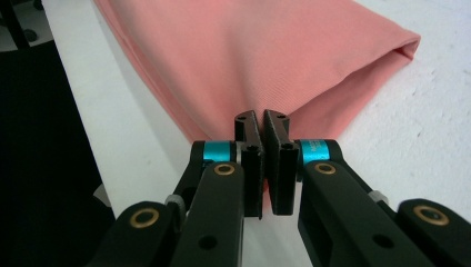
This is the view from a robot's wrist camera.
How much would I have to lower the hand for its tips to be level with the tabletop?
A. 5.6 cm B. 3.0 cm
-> B
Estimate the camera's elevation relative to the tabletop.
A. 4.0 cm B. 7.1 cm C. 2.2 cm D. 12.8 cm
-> D
